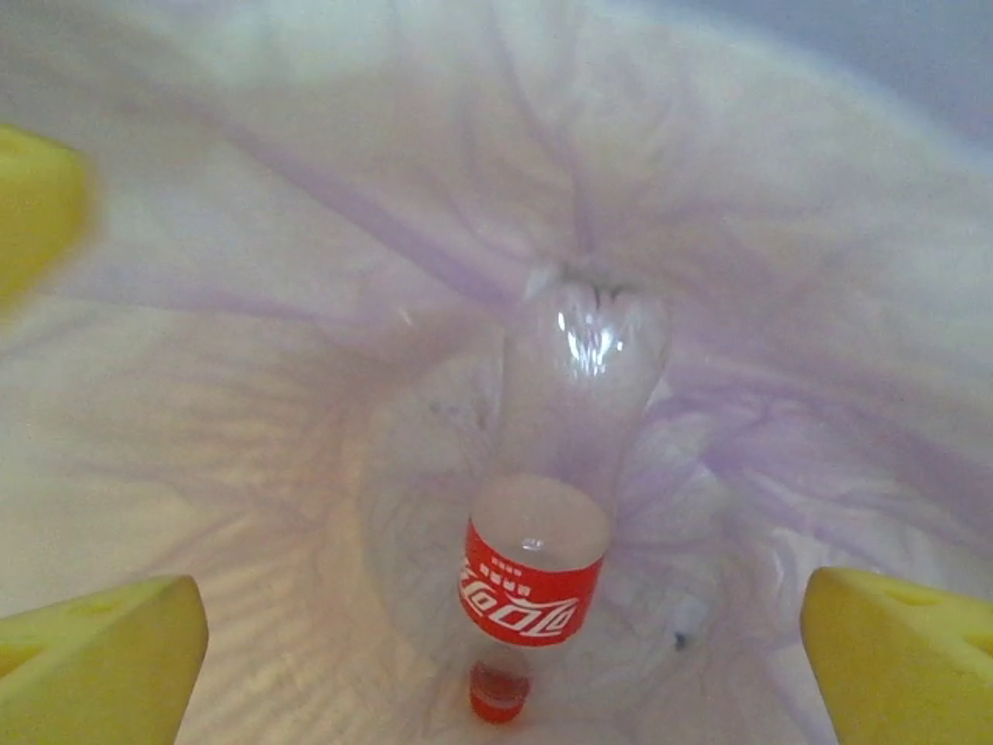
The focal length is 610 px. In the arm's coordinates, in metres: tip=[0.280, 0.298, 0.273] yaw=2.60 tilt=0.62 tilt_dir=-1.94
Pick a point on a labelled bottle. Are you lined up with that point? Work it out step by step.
Labelled bottle: pixel (587, 337)
Where the gripper would land if lowered vertically: (550, 522)
Gap right in the image ≈ 0.018 m
Gap up in the image ≈ 0.067 m
Image right, in the arm's axes = (cos(yaw), sin(yaw)) = (cos(2.60), sin(2.60)) = (-0.857, 0.516)
Image up, in the arm's axes = (-sin(yaw), cos(yaw)) = (-0.516, -0.857)
Move = gap right × image right + gap up × image up = 0.018 × (-0.857, 0.516) + 0.067 × (-0.516, -0.857) = (-0.050, -0.048) m
Target = tip + move = (0.280, 0.298) + (-0.050, -0.048) = (0.230, 0.250) m
Length of the move = √((-0.050)² + (-0.048)²) = 0.069 m
Lined up (within 0.02 m)? 0.069 ≥ 0.02, so no
